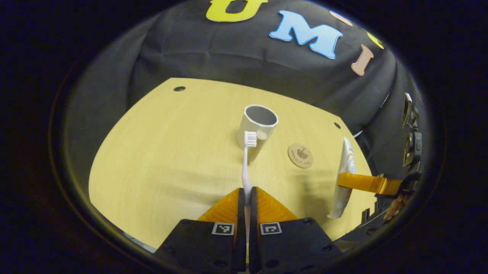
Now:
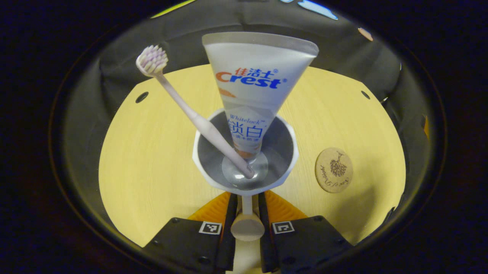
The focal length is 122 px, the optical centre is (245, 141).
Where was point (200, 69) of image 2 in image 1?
[226, 85]
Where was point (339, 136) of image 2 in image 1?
[305, 140]
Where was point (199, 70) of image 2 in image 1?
[225, 85]
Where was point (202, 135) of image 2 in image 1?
[249, 107]
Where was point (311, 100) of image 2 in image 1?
[291, 120]
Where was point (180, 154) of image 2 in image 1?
[212, 126]
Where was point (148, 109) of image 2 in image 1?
[187, 98]
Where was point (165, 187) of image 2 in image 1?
[196, 140]
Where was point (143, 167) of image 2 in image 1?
[180, 127]
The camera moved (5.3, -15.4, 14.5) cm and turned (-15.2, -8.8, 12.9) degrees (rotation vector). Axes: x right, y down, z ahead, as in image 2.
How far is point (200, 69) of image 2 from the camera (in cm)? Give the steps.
Same point in image 1: (226, 85)
Lens distortion: too large to triangulate
Estimated depth ≈ 34.9 cm
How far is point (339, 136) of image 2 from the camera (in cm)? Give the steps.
Same point in image 1: (305, 140)
Lens distortion: too large to triangulate
Estimated depth ≈ 21.8 cm
